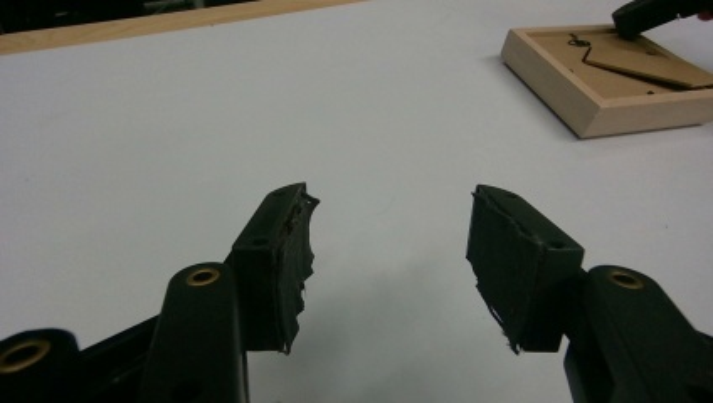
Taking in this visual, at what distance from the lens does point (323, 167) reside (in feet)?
0.733

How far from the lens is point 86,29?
0.363m

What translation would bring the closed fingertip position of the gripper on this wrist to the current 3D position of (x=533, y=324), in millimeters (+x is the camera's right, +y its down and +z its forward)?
(28, 20, -35)

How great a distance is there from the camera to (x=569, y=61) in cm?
29.2

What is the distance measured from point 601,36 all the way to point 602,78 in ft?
0.237

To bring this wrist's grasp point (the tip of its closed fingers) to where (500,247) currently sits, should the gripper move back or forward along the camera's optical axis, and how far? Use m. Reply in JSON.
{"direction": "back", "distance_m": 0.025}

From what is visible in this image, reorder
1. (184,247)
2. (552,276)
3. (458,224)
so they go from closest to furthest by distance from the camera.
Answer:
(552,276), (184,247), (458,224)

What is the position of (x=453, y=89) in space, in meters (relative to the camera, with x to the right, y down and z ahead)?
(0.079, -0.089, 0.292)

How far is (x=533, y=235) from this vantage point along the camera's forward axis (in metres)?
0.076

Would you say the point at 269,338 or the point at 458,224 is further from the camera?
the point at 458,224

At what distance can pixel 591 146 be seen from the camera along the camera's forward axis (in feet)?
0.831

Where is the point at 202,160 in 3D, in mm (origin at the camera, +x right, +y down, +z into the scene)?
(-92, -25, 221)

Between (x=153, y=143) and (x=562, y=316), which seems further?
(x=153, y=143)

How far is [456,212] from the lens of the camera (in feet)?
0.672

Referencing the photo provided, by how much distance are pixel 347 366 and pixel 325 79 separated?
0.721 feet

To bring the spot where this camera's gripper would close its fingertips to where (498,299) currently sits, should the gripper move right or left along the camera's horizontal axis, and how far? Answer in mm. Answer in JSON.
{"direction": "right", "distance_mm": 24}

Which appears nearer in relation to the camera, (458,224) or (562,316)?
(562,316)

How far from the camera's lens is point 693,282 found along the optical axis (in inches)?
7.18

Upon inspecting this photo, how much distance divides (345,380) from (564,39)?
330 millimetres

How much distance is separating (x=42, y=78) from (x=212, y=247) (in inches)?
8.56

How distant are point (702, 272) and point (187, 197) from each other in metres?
0.275

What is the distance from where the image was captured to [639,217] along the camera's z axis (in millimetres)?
210

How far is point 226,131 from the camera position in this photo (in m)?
0.240

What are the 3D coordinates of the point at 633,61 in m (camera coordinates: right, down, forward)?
(0.225, -0.113, 0.291)

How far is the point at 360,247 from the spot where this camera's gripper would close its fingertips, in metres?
0.074

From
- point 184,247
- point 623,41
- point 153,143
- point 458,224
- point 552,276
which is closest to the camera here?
point 552,276

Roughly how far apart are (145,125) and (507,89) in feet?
0.897
